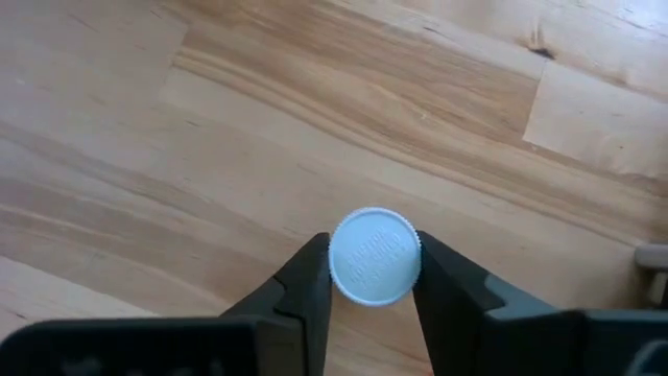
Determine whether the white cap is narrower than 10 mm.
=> nope
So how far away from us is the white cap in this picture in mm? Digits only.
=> 90
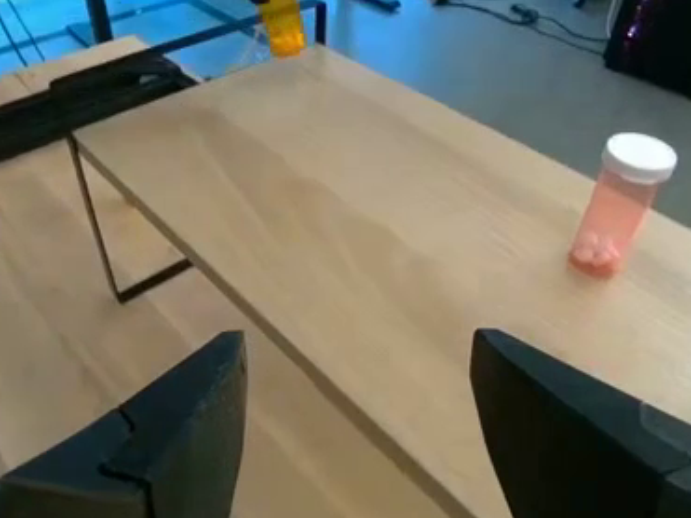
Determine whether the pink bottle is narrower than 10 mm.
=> nope
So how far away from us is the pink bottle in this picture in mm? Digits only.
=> 239
